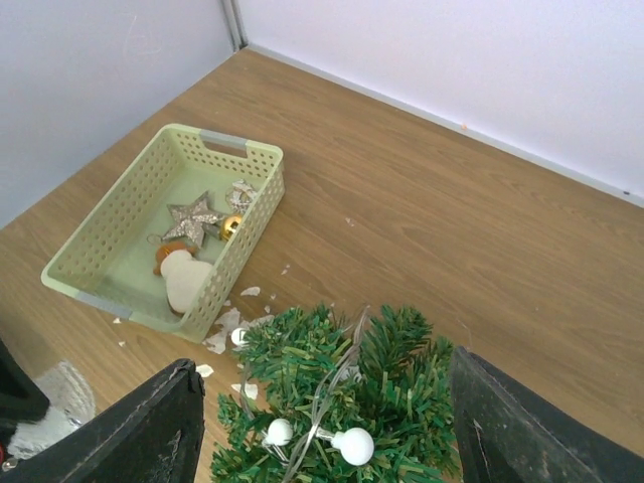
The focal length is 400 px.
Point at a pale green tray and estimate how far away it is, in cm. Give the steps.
Location: (104, 266)
Opposite edges: (111, 188), (245, 262)
Apparent span = √((245 − 111)² + (262 − 188)²) = 153 px
Physical span ≈ 21.5 cm
Depth = focal length × physical span / apparent span = 400 × 21.5 / 153 = 56.2 cm
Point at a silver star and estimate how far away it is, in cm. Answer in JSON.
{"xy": [191, 216], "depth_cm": 59.4}
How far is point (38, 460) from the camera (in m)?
0.054
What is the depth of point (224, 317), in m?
0.521
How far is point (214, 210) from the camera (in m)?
0.609
